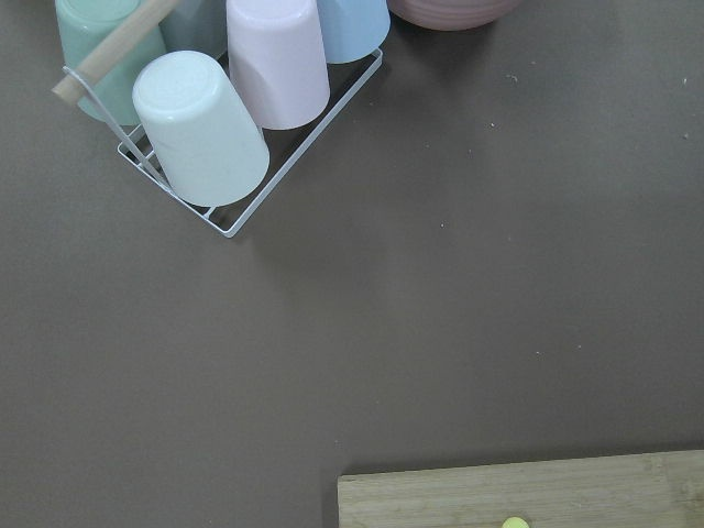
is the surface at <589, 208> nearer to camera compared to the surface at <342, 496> No
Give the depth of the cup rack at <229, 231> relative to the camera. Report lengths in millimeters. 438 mm
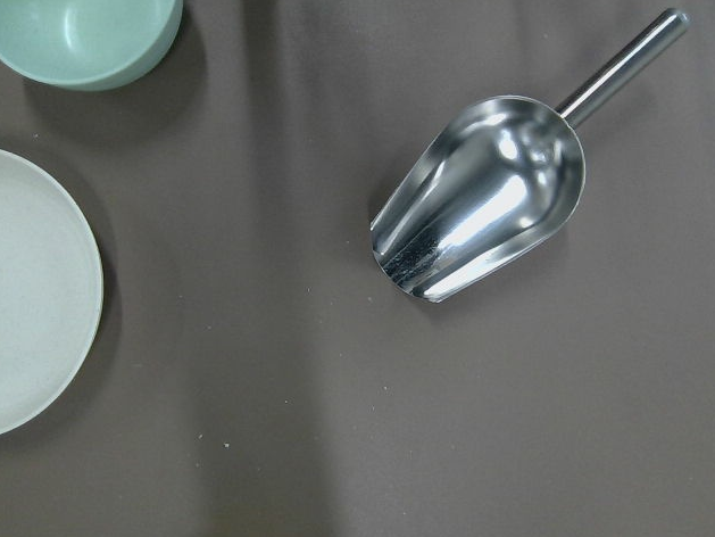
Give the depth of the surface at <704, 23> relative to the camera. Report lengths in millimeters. 373 mm
